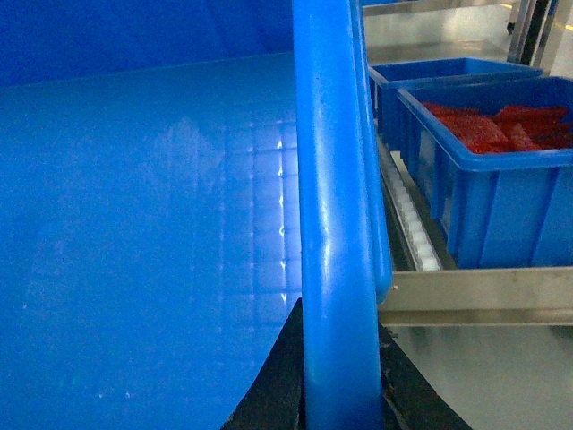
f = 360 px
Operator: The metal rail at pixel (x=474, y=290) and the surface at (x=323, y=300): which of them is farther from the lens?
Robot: The metal rail at pixel (x=474, y=290)
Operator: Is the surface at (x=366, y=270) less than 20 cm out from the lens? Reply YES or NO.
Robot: YES
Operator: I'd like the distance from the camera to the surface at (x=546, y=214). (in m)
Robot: 0.439 m
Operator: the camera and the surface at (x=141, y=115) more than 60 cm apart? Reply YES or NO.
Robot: NO
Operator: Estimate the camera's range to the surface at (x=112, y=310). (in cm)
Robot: 24.8 cm
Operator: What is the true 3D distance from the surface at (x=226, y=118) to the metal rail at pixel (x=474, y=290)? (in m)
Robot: 0.400 m
